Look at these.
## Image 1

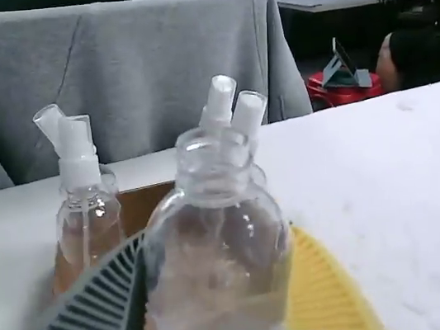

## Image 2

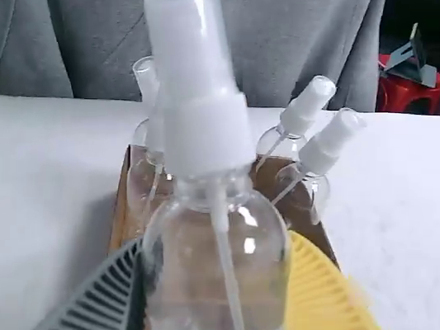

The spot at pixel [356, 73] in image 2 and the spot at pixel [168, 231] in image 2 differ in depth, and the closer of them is the spot at pixel [168, 231] in image 2.
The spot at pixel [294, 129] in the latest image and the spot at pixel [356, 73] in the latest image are 337 mm apart.
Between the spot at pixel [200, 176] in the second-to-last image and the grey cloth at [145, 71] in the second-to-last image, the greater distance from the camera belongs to the grey cloth at [145, 71] in the second-to-last image.
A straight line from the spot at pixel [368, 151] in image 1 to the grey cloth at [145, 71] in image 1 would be 294 mm long.
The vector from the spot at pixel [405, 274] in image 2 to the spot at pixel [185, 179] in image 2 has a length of 292 mm.
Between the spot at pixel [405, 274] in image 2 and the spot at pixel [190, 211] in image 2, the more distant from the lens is the spot at pixel [405, 274] in image 2.
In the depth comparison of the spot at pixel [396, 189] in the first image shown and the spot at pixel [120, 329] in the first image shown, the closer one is the spot at pixel [120, 329] in the first image shown.
